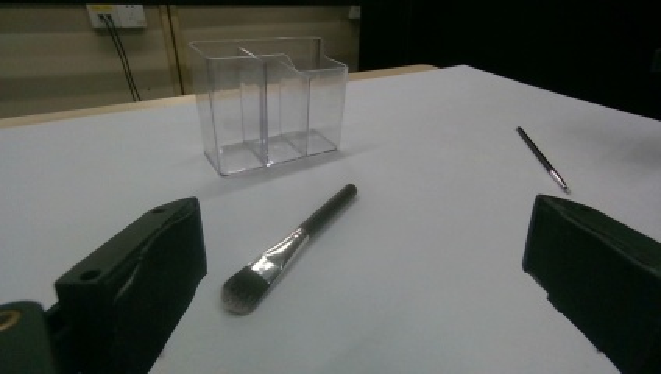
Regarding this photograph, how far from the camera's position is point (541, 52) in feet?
3.454

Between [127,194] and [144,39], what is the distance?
4.153 feet

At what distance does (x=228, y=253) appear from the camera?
22.2 centimetres

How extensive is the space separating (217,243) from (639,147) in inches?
19.96

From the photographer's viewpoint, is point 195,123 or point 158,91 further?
point 158,91

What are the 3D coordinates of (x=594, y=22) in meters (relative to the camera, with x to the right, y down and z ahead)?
(0.720, -0.450, 0.917)

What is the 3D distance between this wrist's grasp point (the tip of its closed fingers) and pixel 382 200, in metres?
0.176

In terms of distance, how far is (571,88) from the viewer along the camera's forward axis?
1009 mm

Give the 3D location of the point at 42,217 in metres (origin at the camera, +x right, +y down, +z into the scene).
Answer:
(-0.204, 0.021, 0.237)

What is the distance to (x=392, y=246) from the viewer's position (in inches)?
9.40

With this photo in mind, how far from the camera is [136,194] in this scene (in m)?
0.268

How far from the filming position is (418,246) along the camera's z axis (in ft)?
0.790

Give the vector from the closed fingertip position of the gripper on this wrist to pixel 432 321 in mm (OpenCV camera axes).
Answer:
(48, 69, 77)

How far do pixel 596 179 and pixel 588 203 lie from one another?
5.7cm

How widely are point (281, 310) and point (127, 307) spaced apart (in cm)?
13.6

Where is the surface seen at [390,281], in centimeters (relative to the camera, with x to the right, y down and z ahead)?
(3.7, 5.9, 21.3)

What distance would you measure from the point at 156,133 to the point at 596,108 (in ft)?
2.088

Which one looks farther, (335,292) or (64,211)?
(64,211)

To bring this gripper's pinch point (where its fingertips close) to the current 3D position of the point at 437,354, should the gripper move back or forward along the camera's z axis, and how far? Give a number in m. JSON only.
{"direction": "forward", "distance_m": 0.061}

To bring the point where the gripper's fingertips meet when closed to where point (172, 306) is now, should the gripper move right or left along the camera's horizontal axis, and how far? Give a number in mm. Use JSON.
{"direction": "left", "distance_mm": 46}

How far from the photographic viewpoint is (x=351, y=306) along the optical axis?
0.195 metres

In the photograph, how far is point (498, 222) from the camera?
27.3 centimetres

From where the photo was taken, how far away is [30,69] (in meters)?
1.090

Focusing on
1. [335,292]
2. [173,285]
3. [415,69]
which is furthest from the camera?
[415,69]

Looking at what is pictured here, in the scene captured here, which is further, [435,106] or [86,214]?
[435,106]

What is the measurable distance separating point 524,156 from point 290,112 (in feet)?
0.874

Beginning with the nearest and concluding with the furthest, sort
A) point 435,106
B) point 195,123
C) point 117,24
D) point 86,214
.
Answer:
1. point 86,214
2. point 195,123
3. point 435,106
4. point 117,24
